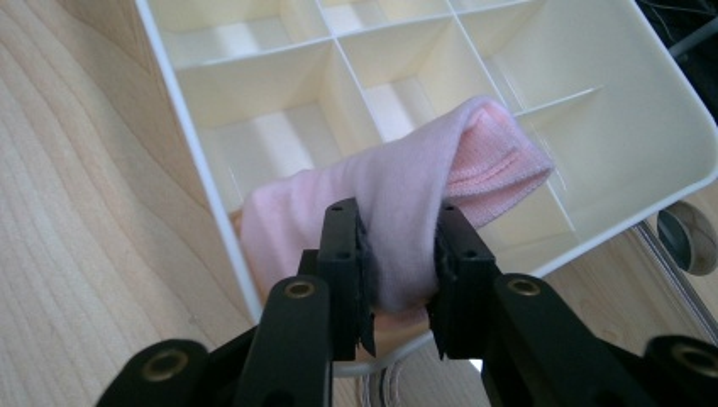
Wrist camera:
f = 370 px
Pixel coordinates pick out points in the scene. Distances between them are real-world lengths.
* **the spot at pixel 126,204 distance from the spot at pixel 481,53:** 20.9 cm.
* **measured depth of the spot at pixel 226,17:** 19.1 cm.
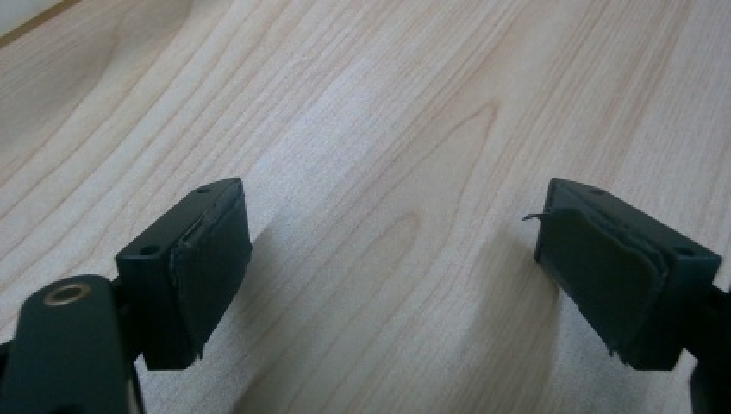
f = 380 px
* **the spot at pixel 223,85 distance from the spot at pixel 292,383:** 9.7 cm.
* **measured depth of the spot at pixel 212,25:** 13.9 cm.
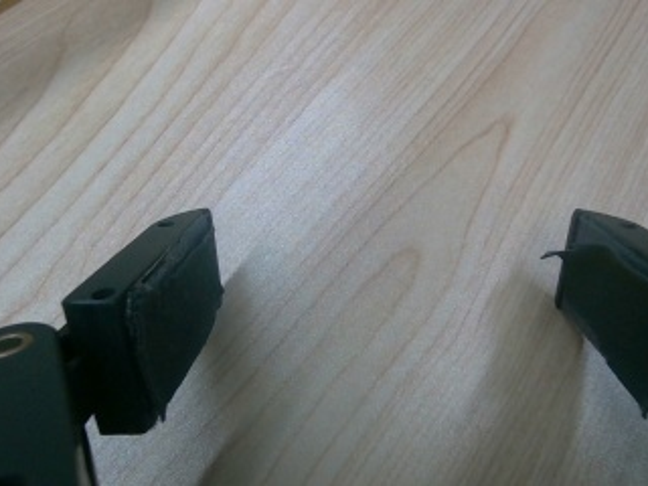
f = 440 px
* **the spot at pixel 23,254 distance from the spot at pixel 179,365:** 6.3 cm.
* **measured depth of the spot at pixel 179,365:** 7.6 cm.
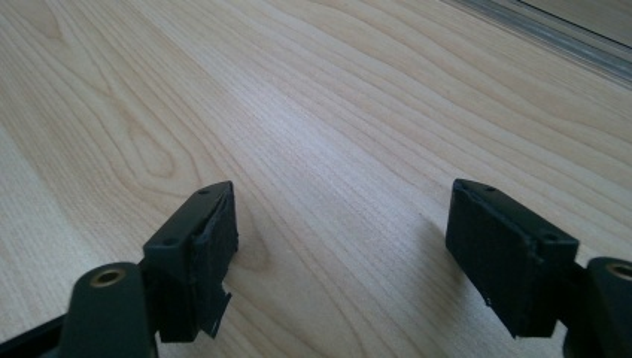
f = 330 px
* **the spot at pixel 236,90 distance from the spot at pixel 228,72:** 1.2 cm.
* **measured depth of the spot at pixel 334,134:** 12.6 cm.
